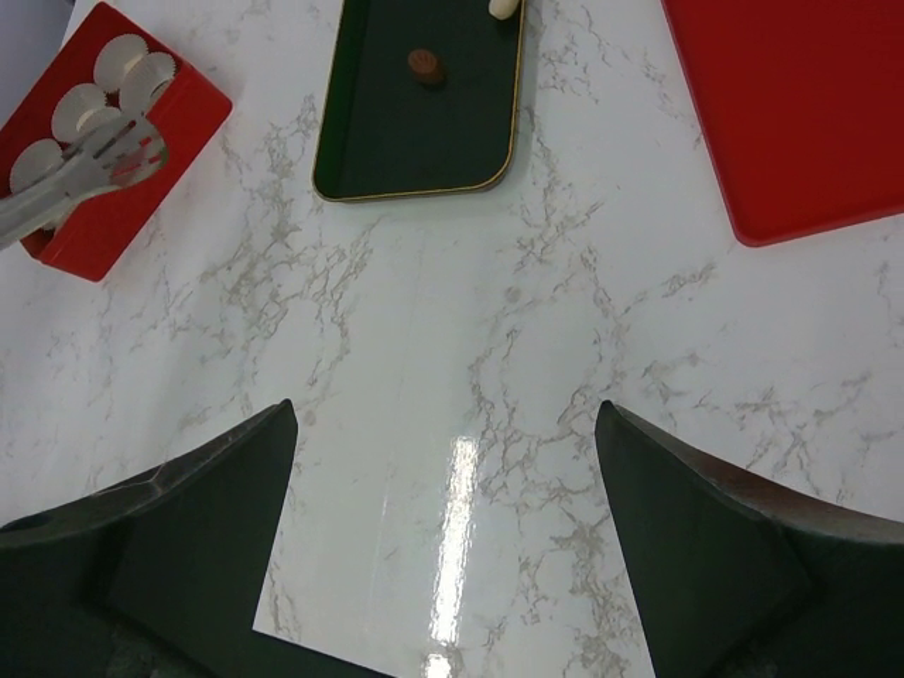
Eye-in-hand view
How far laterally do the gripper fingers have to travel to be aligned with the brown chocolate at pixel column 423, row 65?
Left: 1.8 cm.
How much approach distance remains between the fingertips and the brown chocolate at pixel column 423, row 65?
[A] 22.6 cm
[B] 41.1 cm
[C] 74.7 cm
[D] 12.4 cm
B
